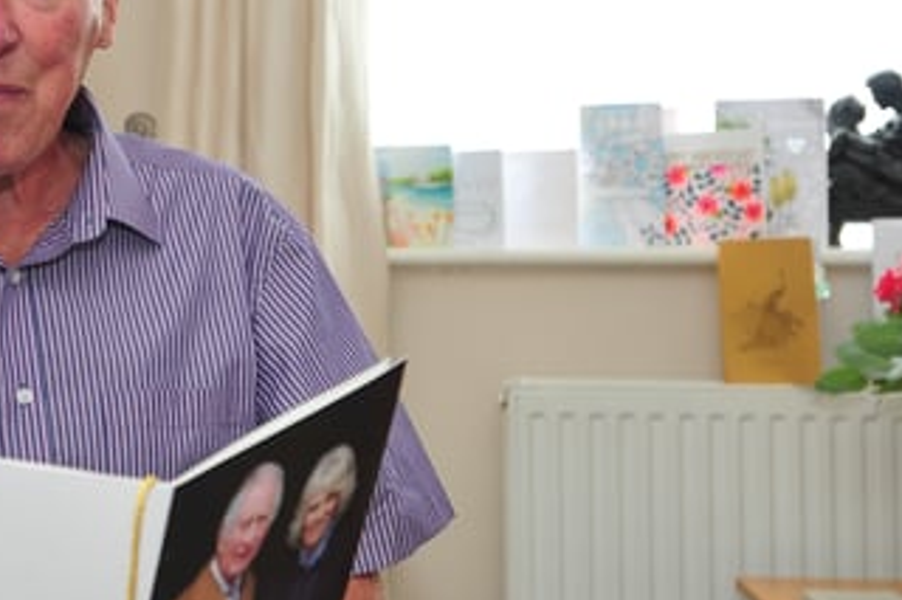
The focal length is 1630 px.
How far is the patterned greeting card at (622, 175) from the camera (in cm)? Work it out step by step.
Edges: (622, 103), (622, 248)
Actual size ~ 23.4 cm
Size in the image = 248 - 103 = 145 px
Depth = focal length * actual size / size in the image = 1630 * 23.4 / 145 = 263.0 cm
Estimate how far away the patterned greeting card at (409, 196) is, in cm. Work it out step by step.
Edges: (414, 145), (414, 247)
Actual size ~ 16.8 cm
Size in the image = 247 - 145 = 102 px
Depth = focal length * actual size / size in the image = 1630 * 16.8 / 102 = 268.5 cm
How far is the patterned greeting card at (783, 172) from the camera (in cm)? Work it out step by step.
Edges: (772, 98), (772, 235)
Actual size ~ 21.6 cm
Size in the image = 235 - 98 = 137 px
Depth = focal length * actual size / size in the image = 1630 * 21.6 / 137 = 257.0 cm
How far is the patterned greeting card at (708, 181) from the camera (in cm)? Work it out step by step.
Edges: (716, 130), (715, 245)
Actual size ~ 18.2 cm
Size in the image = sqrt((716 - 715)**2 + (245 - 130)**2) = 115 px
Depth = focal length * actual size / size in the image = 1630 * 18.2 / 115 = 258.0 cm
